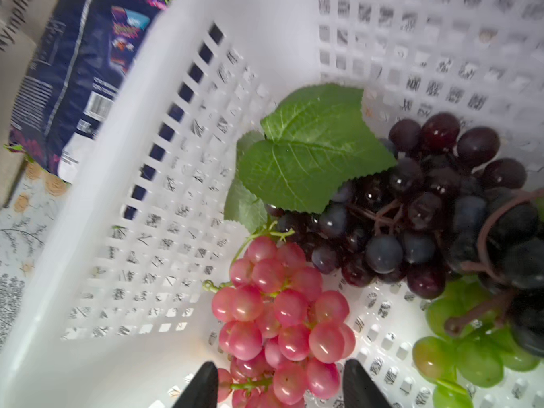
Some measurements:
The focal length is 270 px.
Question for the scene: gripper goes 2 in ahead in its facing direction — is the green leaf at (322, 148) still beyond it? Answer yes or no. yes
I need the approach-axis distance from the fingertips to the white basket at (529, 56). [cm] 6.5 cm
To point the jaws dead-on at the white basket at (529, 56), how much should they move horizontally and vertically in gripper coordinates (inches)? right by 4.0 in; up by 3.7 in
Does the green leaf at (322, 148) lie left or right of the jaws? right
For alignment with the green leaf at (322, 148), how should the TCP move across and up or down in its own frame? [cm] right by 2.2 cm; up by 5.8 cm
